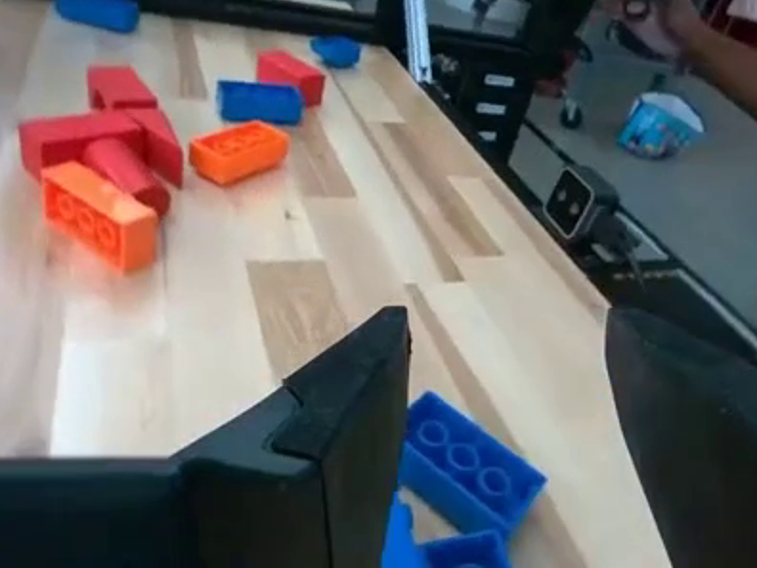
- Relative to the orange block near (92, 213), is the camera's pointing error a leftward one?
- no
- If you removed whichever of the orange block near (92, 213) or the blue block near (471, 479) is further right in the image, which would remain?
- the orange block
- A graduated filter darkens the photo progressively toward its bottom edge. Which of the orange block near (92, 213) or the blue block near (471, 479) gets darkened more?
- the blue block
